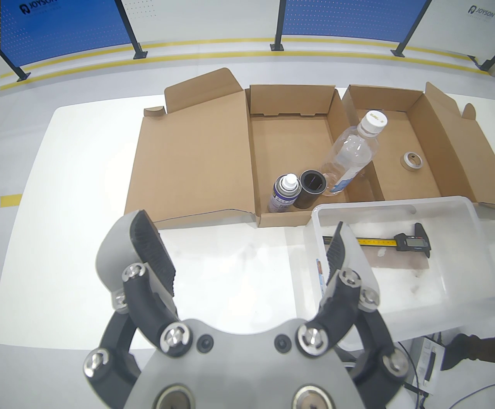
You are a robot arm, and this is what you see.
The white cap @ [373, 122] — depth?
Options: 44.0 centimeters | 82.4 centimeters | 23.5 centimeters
23.5 centimeters
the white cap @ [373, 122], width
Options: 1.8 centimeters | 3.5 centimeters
3.5 centimeters
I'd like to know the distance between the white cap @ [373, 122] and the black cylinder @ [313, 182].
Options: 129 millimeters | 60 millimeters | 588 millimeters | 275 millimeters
129 millimeters
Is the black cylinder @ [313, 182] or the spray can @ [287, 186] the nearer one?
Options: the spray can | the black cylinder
the spray can
